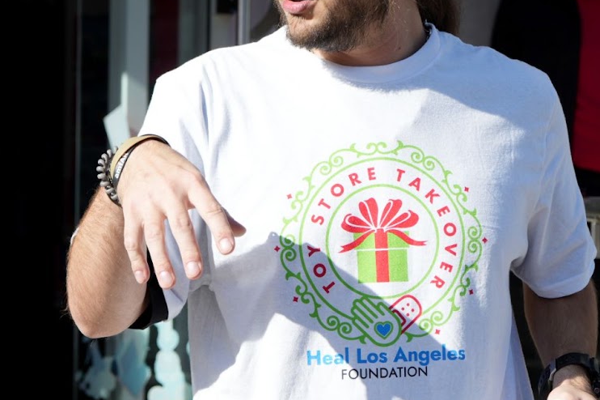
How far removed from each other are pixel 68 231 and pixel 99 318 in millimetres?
4074

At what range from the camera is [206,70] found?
2.01 metres

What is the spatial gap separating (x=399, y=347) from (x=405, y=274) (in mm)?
91

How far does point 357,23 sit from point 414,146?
173mm

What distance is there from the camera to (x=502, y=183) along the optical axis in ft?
6.63

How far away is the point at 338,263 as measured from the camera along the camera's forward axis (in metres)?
1.92

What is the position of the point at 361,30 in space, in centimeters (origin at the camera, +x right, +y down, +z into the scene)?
(8, -22, 200)

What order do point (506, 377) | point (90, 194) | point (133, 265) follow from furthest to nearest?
point (90, 194), point (506, 377), point (133, 265)

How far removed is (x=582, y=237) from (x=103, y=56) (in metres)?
3.48

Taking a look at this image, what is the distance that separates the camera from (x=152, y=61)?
5.33 meters

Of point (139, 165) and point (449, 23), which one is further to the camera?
point (449, 23)

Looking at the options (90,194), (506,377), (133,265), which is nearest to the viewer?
(133,265)

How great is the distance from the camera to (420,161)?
1.98 meters

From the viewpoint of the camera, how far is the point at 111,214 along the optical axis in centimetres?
186

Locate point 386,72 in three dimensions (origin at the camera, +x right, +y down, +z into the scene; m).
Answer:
(0.11, -0.17, 2.04)

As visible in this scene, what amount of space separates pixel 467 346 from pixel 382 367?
0.12 meters

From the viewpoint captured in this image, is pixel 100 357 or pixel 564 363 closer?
pixel 564 363

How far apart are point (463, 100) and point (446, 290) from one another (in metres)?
0.26

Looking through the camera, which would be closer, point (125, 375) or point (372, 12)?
point (372, 12)

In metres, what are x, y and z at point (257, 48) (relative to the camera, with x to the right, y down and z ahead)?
(-0.06, -0.20, 2.06)

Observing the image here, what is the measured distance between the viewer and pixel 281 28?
2055 mm

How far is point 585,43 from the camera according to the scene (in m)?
4.90

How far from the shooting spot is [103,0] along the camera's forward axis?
215 inches
